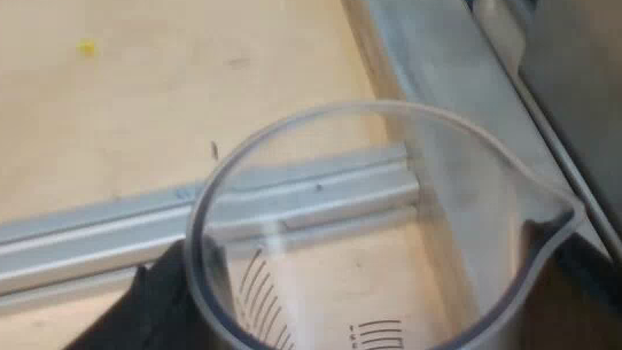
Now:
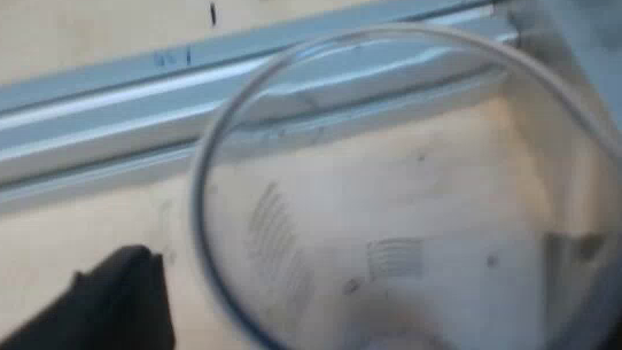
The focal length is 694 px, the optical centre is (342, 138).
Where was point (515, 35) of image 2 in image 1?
[418, 184]
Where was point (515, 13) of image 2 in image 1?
[422, 169]
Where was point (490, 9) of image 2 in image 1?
[405, 164]
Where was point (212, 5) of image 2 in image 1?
[214, 144]
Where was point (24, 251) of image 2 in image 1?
[74, 328]
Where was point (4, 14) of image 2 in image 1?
[57, 145]
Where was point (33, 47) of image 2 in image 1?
[80, 172]
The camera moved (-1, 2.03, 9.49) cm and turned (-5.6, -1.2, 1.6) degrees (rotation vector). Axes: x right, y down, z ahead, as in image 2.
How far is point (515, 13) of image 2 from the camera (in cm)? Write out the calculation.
In image 1: (422, 169)
Lens distortion: small
Corrected for the turn = (422, 169) rotated by (5.6, 1.2, -1.6) degrees = (437, 99)
Disparity in y = 99 − 13 = 86 px
Pixels from centre = 99 − 138 = -39 px
Depth = (focal length × move down − pixels from centre × move ahead) ÷ disparity = (694 × 2.03 − (-39) × 9.49) ÷ 86 = (1408.82 − (-370.11)) ÷ 86 = 1778.93 ÷ 86 = 20.7 cm
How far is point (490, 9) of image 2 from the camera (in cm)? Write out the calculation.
In image 1: (405, 164)
Lens distortion: small
Corrected for the turn = (405, 164) rotated by (5.6, 1.2, -1.6) degrees = (420, 94)
Disparity in y = 94 − 9 = 85 px
Pixels from centre = 94 − 138 = -44 px
Depth = (focal length × move down − pixels from centre × move ahead) ÷ disparity = (694 × 2.03 − (-44) × 9.49) ÷ 85 = (1408.82 − (-417.56)) ÷ 85 = 1826.38 ÷ 85 = 21.5 cm
